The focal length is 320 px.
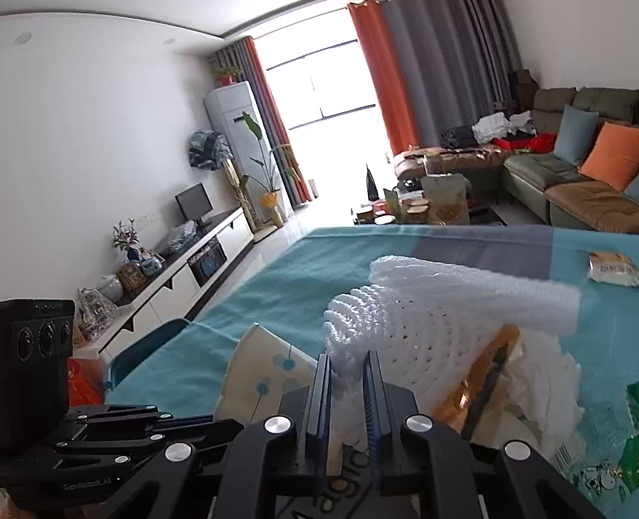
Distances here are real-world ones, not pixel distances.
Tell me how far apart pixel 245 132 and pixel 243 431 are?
3511 mm

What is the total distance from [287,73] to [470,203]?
3.17 meters

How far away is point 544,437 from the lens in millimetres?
100

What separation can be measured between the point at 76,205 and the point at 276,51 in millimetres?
2892

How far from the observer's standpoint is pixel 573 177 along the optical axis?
127.7 cm

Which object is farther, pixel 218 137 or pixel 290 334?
pixel 218 137

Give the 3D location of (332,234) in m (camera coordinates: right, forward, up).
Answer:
(0.019, 0.494, 0.039)

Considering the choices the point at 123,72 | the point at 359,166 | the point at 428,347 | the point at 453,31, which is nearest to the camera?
the point at 428,347

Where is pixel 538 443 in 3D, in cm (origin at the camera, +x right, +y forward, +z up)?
(9.4, 9.9, -7.9)

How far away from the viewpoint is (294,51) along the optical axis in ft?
10.69

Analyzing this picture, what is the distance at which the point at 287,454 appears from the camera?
69mm

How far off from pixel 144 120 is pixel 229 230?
50.76 inches

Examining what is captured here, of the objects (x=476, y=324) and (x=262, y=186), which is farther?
(x=262, y=186)

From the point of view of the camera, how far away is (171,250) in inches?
89.25

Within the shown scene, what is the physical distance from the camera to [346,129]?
11.800ft

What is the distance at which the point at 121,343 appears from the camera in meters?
1.48

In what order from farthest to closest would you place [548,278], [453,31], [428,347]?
[453,31], [548,278], [428,347]

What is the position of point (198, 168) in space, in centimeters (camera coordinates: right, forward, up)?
(-122.0, 298.9, 92.3)

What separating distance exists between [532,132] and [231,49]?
3344 mm

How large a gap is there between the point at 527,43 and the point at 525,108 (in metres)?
0.77

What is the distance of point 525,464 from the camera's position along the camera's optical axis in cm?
5.1

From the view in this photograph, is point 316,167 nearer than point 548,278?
No

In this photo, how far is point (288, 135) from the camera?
11.675 feet
